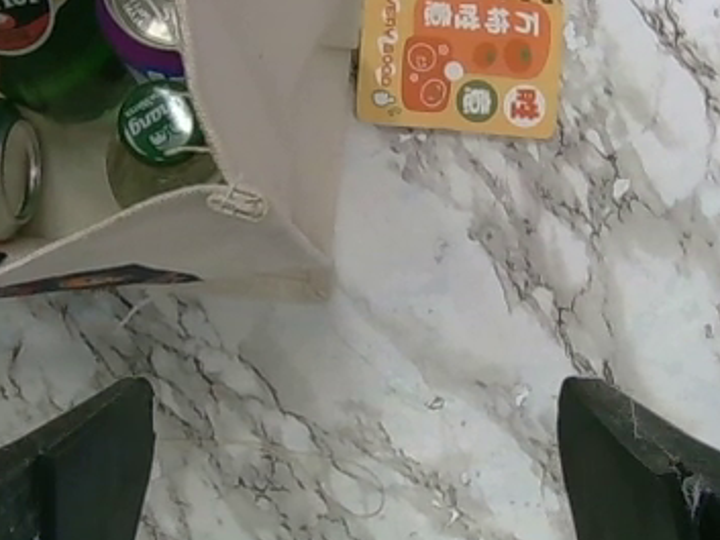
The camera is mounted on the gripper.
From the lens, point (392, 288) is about 41.5 cm away.
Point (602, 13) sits 43.5 cm from the camera.
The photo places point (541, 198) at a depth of 42.4 cm.
